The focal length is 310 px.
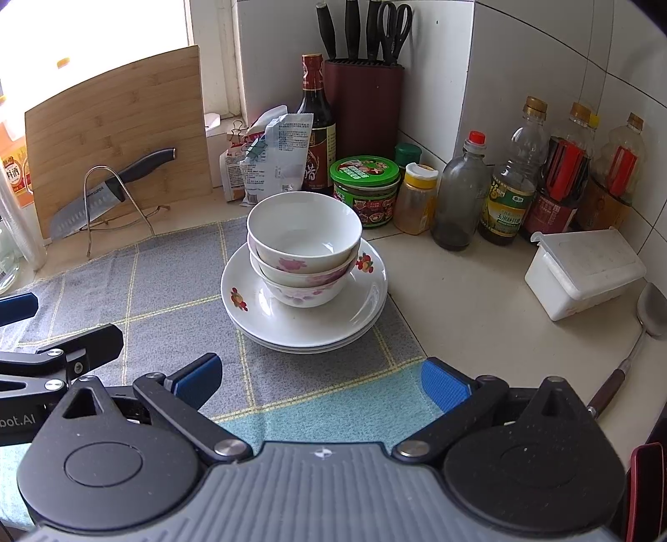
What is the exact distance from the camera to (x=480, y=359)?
30.9 centimetres

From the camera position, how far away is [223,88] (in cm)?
51.7

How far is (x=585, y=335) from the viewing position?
317 millimetres

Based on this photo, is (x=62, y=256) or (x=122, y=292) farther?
(x=62, y=256)

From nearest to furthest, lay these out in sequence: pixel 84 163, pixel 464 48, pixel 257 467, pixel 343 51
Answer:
pixel 257 467
pixel 464 48
pixel 84 163
pixel 343 51

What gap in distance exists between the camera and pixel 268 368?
0.31 metres

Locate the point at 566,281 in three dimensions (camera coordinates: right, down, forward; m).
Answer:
(0.294, -0.005, 0.289)

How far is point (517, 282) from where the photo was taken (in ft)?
1.27

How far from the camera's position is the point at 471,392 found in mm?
88

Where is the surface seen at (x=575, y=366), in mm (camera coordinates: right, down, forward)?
(325, 103, 288)

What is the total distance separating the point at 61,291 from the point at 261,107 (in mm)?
475

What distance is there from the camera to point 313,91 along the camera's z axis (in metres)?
0.40

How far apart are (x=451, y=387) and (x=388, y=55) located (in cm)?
47.5

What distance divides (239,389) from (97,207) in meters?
0.39

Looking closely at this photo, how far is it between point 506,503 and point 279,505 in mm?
36

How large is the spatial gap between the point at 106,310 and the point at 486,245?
57.8 centimetres

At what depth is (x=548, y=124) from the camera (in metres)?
0.33

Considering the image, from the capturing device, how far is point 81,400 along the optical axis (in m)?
0.06

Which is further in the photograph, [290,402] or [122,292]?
[122,292]

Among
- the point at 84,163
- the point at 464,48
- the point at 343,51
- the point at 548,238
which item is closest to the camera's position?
the point at 464,48

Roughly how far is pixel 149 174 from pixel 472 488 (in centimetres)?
51.8

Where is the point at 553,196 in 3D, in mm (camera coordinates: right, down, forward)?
(359, -138, 369)

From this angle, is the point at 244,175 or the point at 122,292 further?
the point at 244,175
